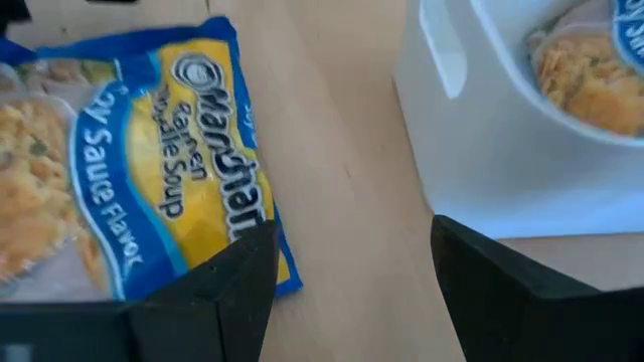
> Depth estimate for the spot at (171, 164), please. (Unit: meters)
0.121 meters
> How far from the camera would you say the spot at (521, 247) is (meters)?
0.146 meters
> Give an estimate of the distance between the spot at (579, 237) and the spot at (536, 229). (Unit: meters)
0.030 meters
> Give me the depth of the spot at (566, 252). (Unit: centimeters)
14.5 centimeters
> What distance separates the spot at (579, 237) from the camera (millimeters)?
150 millimeters
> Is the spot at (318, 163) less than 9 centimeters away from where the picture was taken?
no
